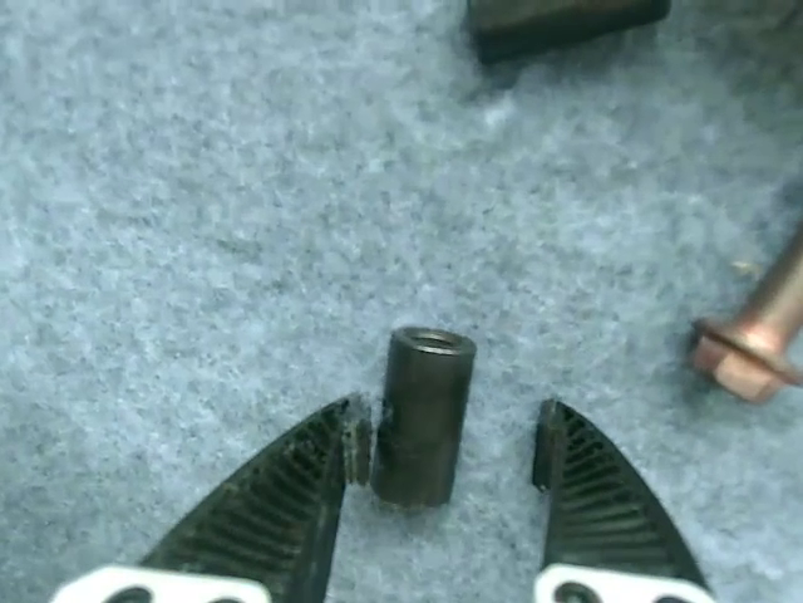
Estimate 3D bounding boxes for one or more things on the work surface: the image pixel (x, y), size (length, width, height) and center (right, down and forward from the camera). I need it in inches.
1. black metal cylinder: [428, 374]; [1.4, 0.7, 0.6]; [0.2, 0.9, 4.7] in

